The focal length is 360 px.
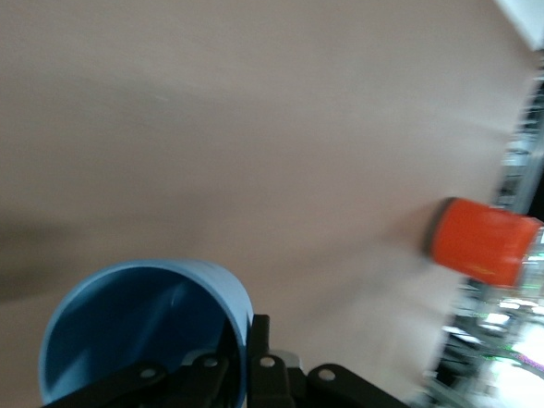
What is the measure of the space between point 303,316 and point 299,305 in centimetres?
3.1

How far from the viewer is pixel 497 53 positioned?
0.83 meters

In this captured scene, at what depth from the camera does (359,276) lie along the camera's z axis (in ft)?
2.22

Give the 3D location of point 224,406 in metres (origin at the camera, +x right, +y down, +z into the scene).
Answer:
(-0.015, 0.066, 0.113)

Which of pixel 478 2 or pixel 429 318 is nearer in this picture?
pixel 478 2

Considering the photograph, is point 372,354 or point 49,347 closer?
point 49,347

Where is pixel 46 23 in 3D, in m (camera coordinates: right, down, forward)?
(-0.150, -0.120, 0.239)

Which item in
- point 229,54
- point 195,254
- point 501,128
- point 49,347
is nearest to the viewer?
point 49,347

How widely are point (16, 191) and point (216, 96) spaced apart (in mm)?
186

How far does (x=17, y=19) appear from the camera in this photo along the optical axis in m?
0.23

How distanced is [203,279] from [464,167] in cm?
94.2

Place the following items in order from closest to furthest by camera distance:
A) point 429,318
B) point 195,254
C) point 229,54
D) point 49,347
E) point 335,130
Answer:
point 49,347 < point 229,54 < point 195,254 < point 335,130 < point 429,318

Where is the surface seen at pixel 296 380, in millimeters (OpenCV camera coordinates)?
(8, 58, 116)

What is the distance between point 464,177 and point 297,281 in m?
0.64

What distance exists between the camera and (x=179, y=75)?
31.4 cm

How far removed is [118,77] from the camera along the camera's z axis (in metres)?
0.28

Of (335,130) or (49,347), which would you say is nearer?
(49,347)

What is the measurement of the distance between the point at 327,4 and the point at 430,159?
450mm

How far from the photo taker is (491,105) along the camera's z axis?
0.91 meters

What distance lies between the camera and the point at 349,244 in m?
0.61

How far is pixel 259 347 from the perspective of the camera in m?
0.13

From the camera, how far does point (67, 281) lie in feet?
0.98

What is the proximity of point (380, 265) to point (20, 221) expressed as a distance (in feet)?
2.07
